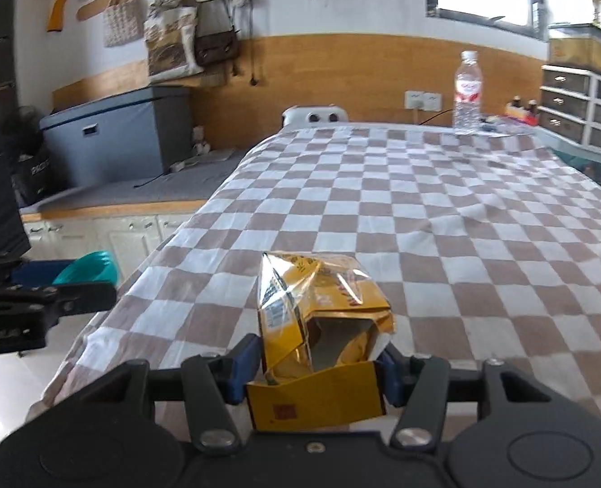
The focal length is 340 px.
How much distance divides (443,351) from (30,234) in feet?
6.021

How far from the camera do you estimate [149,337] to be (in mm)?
203

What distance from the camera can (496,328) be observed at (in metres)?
0.193

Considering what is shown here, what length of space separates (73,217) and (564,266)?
1561 millimetres

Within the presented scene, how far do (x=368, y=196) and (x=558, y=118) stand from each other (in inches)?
44.32

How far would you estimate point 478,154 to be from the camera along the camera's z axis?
0.578m

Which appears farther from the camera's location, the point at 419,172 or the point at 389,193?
the point at 419,172

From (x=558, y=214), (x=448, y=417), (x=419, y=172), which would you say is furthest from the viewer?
(x=419, y=172)

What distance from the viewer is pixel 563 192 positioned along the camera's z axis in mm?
421

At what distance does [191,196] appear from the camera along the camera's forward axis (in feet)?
3.578

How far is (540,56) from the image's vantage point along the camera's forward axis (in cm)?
114.9

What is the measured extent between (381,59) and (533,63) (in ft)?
2.567

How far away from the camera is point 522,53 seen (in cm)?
116.7

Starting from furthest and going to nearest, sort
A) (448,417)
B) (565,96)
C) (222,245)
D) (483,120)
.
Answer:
(483,120)
(565,96)
(222,245)
(448,417)

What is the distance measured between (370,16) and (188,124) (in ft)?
3.200

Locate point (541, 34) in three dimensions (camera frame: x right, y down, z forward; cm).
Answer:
(118.0, -108.1, 110.5)

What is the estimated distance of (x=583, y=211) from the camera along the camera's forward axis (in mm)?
356

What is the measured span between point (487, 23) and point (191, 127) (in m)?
1.522

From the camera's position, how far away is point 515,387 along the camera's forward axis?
71 millimetres

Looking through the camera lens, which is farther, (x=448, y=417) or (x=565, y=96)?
(x=565, y=96)

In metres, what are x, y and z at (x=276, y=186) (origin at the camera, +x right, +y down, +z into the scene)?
(-0.032, -0.077, 0.444)

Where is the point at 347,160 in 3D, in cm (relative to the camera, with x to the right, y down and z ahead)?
(7.8, -14.0, 54.4)

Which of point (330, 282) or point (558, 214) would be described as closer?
point (330, 282)
